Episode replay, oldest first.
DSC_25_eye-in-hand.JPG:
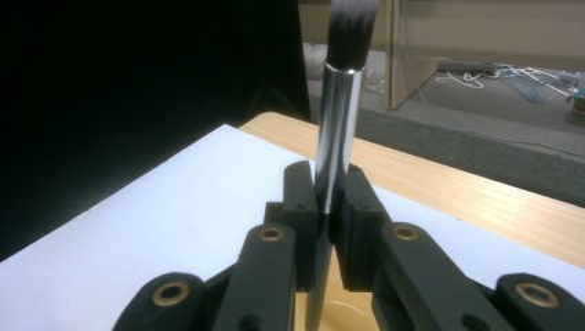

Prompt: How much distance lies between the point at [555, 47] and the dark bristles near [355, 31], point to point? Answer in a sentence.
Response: The point at [555, 47] and the dark bristles near [355, 31] are 156.6 centimeters apart.

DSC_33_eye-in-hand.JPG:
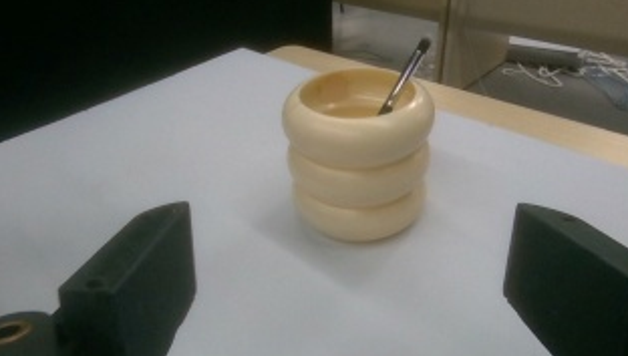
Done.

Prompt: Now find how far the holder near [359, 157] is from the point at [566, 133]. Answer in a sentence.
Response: The segment joining the point at [566, 133] and the holder near [359, 157] has a length of 31.1 centimeters.

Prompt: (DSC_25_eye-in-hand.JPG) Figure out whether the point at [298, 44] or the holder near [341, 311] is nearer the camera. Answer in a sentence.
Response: From the camera's viewpoint, the closer of the holder near [341, 311] and the point at [298, 44] is the holder near [341, 311].

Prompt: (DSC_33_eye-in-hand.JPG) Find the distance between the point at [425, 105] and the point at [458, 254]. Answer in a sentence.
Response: Taking depth into account, the point at [425, 105] and the point at [458, 254] are 10.8 centimeters apart.

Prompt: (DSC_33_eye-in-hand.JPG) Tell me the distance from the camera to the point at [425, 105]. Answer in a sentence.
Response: The point at [425, 105] lies at roughly 28.4 centimeters from the camera.

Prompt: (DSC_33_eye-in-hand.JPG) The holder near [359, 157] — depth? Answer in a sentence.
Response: The distance from the camera to the holder near [359, 157] is 27.1 centimeters.

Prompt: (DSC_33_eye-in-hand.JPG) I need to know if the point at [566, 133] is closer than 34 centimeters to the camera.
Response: Nope.

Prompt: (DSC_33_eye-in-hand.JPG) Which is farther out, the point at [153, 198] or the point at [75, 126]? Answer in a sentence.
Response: Comparing the point at [153, 198] with the point at [75, 126], the object at greater depth is the point at [75, 126].

